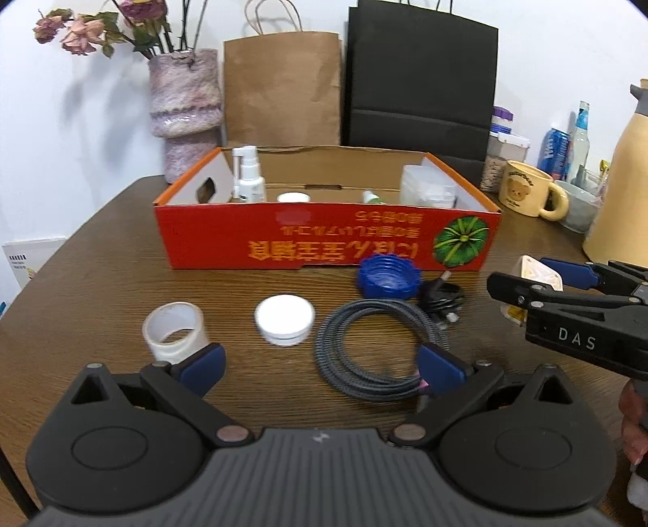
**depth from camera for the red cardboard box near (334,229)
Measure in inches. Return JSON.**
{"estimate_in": 10}

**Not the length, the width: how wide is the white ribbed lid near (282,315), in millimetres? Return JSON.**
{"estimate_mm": 43}

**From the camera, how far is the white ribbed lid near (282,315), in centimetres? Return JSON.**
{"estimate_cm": 22}

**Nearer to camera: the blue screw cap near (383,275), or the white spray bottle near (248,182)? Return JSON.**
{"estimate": "blue screw cap"}

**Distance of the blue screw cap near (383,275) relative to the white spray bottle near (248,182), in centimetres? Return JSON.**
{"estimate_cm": 17}

